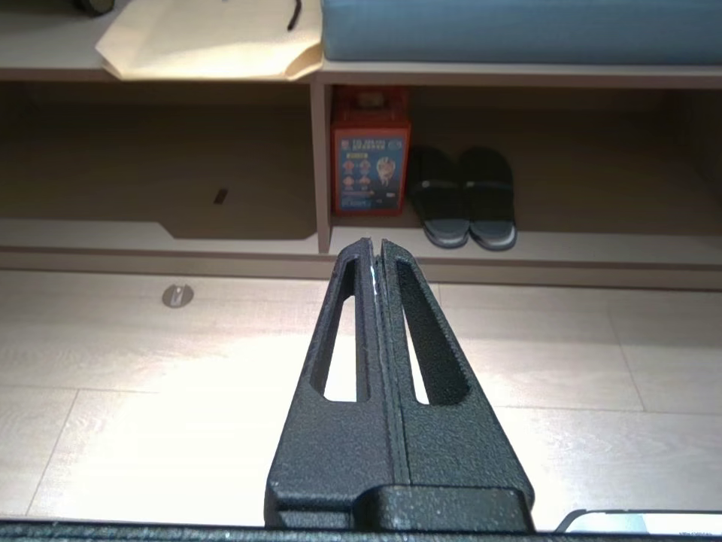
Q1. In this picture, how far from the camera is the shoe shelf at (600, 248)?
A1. About 93.7 centimetres

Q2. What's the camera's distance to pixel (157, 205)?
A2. About 97.3 centimetres

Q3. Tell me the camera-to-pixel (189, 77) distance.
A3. About 60.4 centimetres

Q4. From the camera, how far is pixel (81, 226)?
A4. About 92.8 centimetres

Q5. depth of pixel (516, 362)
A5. About 85.8 centimetres

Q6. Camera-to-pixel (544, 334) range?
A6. About 89.7 centimetres

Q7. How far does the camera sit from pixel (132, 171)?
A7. About 103.4 centimetres

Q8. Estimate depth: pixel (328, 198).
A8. About 83.9 centimetres

